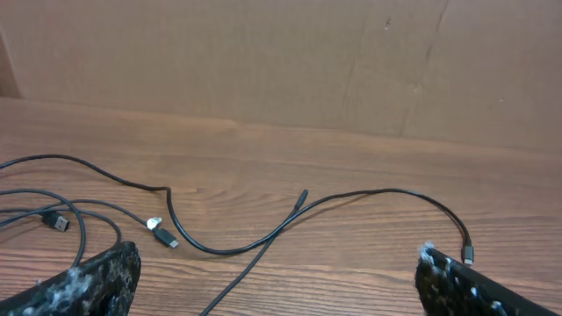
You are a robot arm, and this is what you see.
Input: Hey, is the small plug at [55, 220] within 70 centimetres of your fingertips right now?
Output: Yes
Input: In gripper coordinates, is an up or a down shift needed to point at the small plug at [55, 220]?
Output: Down
